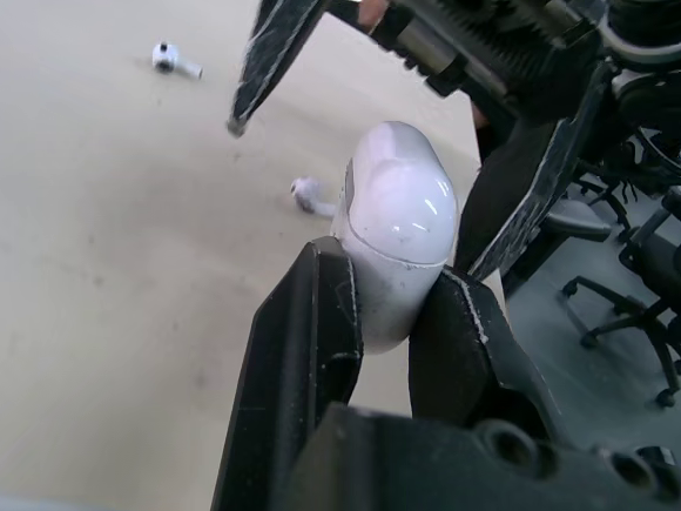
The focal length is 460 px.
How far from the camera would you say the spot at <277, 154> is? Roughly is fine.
0.29 meters
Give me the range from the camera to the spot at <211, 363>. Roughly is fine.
0.15 meters
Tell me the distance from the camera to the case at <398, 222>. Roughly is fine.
0.08 meters
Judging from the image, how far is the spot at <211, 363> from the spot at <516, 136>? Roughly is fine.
0.12 meters
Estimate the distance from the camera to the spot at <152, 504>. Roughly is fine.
0.11 meters
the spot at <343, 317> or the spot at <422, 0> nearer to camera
the spot at <343, 317>
